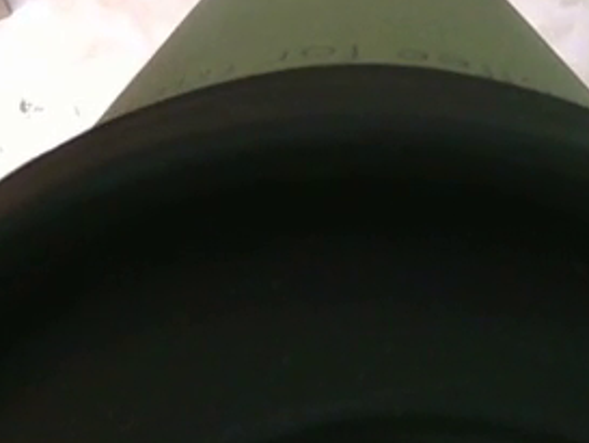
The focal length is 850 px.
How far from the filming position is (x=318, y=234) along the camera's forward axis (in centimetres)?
6.0

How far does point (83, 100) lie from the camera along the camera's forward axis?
0.882 ft

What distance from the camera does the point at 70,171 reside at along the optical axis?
0.197ft

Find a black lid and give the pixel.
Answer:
(359, 236)

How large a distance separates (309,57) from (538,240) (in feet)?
0.08

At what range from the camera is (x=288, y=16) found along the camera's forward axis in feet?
0.29

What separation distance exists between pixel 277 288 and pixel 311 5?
0.04 metres

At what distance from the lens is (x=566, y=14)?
0.23 m

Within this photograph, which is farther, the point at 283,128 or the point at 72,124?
the point at 72,124

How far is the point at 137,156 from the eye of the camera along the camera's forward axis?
0.192 feet

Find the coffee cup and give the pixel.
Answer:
(348, 31)

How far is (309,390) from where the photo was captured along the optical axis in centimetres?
5.3

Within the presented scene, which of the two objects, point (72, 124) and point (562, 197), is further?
point (72, 124)

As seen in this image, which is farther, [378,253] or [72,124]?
[72,124]

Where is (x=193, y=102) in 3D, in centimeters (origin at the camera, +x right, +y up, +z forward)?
(-0.7, 0.9, 6.2)

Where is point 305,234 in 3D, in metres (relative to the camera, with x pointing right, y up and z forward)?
(0.001, -0.001, 0.061)

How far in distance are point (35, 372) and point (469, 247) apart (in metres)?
0.03

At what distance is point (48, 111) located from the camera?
0.892 feet
